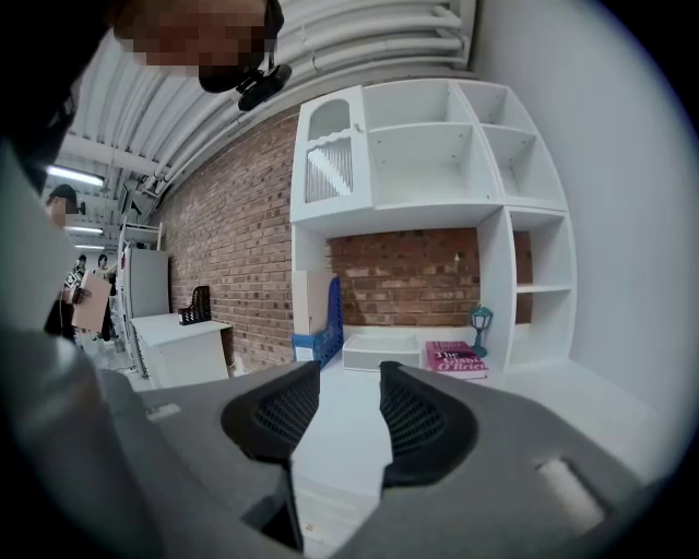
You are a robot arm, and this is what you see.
Could you check if the point at column 461, row 158 is closer to the camera than 0.3 m? Write 1 for yes and 0 for no.
0
Could you check if the point at column 476, row 249 is closer to the camera than 1 m? Write 1 for yes and 0 for no.
1
Could you check if the point at column 372, row 209 is closer to the camera than 0.3 m? Write 1 for yes and 0 for no.
0
Could you check if the point at column 240, row 335 is closer to the camera than 0.6 m? Write 1 for yes and 0 for no.
0
Could you check if the point at column 256, row 266 is closer to the camera than 0.4 m? Write 1 for yes and 0 for no.
0
Could you check if the point at column 301, row 264 is closer to the camera than 0.79 m? Write 1 for yes and 0 for no.
1
